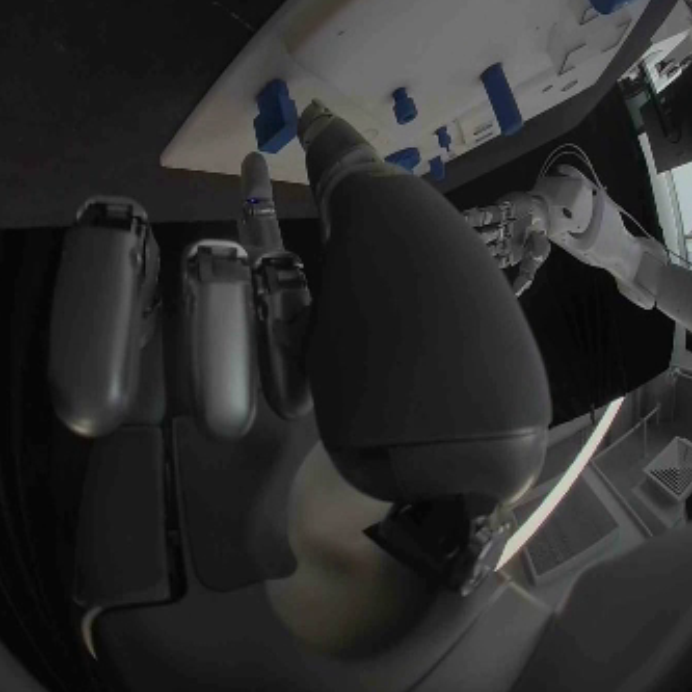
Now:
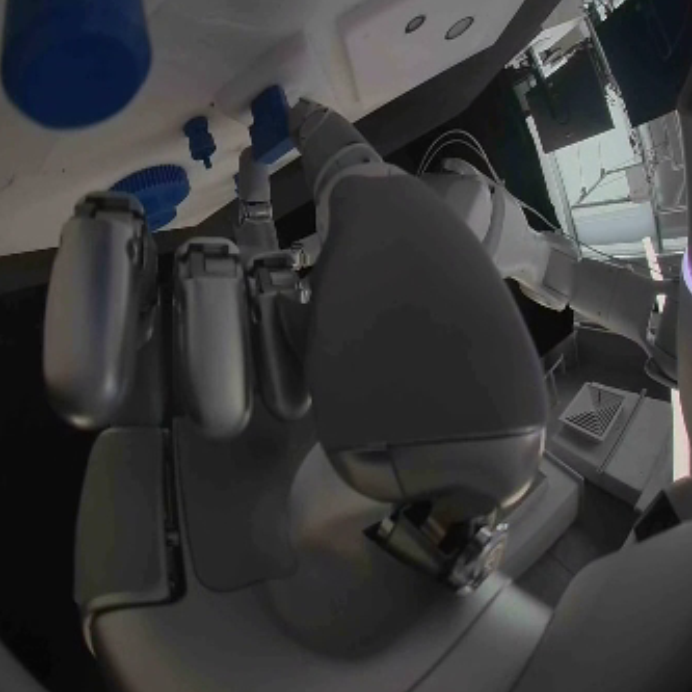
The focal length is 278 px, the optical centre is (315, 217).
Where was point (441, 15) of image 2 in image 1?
[559, 82]
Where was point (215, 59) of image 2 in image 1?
[467, 103]
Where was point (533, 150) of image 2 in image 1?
[644, 168]
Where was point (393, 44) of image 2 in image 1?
[534, 96]
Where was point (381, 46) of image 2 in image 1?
[529, 98]
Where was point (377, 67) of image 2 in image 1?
[524, 106]
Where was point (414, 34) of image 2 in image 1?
[545, 91]
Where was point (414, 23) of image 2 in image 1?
[545, 88]
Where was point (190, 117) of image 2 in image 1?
[442, 125]
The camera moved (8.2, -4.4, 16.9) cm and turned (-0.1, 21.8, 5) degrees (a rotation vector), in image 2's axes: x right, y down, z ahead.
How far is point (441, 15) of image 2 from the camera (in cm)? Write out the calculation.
In image 1: (559, 82)
Lens distortion: too large to triangulate
Depth by eye ≈ 13.6 cm
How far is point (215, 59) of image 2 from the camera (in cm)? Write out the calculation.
In image 1: (467, 103)
Lens distortion: too large to triangulate
Depth by eye ≈ 10.4 cm
